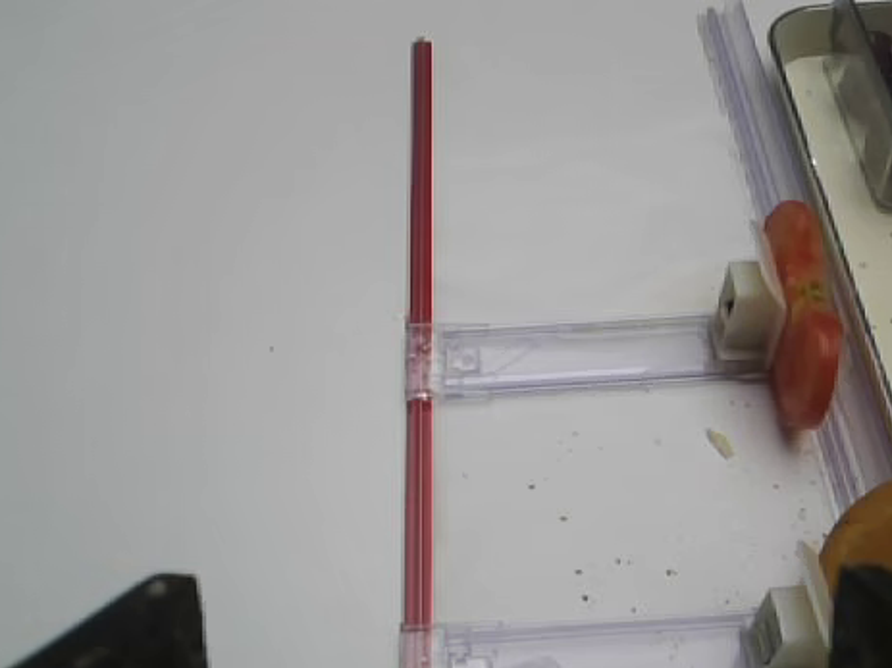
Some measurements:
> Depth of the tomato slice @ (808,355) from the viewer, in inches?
13.8in.
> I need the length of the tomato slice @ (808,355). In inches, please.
1.8in.
